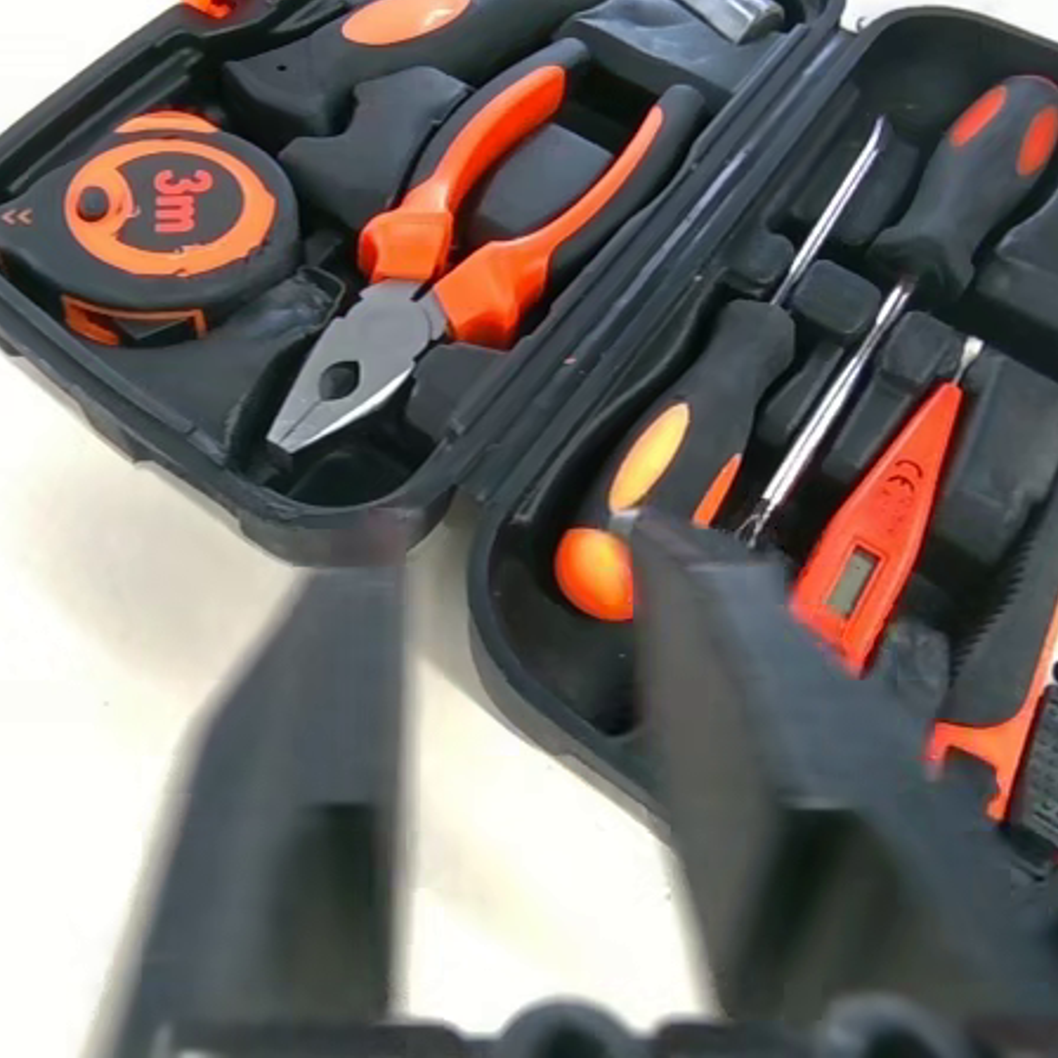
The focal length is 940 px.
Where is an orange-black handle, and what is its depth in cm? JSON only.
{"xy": [856, 575], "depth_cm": 18.0}
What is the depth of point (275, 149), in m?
0.231
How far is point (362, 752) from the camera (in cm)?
6.7
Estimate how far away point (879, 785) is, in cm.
6.6
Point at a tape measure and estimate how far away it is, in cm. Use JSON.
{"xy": [152, 232], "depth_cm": 19.8}
